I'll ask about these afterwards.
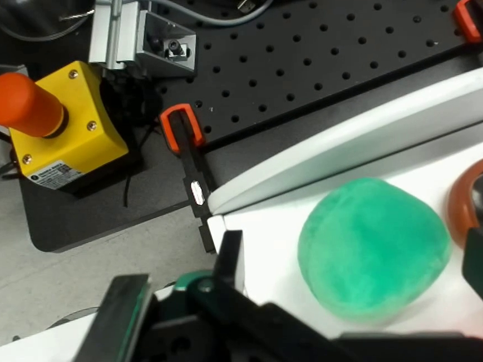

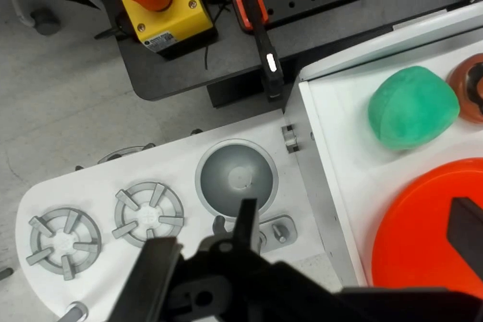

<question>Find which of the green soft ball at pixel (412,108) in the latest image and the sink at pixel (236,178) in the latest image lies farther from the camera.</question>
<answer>sink</answer>
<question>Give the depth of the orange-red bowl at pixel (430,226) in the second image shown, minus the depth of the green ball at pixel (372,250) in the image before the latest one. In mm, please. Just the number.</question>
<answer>156</answer>
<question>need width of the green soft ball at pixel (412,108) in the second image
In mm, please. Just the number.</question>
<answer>65</answer>
